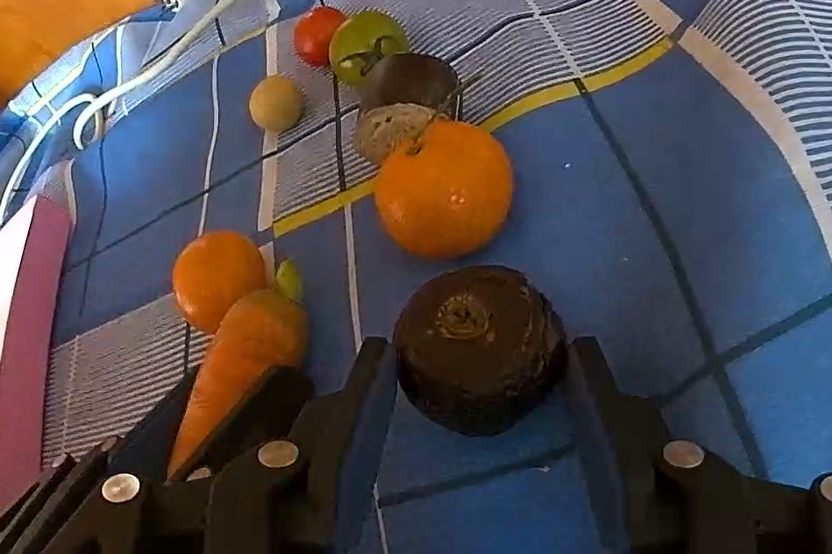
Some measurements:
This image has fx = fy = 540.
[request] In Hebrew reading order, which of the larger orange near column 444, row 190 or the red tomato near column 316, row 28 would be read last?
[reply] The red tomato.
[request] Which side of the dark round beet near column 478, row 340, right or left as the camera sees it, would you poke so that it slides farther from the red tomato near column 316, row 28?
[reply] Left.
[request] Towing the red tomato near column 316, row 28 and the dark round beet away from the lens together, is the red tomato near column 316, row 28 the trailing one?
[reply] No.
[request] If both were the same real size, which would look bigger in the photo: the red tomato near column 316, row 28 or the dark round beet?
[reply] The dark round beet.
